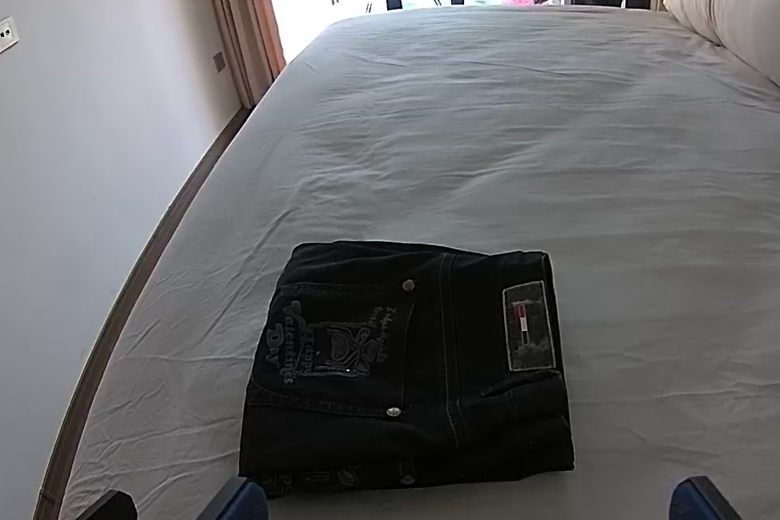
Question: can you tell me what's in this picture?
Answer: a folded pair of black jeans lies on a bed with a wrinkled pale sheet, with a white wall and a curtain off to the left and dark gripper tips at the bottom edge.

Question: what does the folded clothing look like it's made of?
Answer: it looks like it's made of denim.

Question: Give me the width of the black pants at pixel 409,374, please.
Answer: About 258 millimetres.

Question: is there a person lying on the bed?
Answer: no, nobody's there

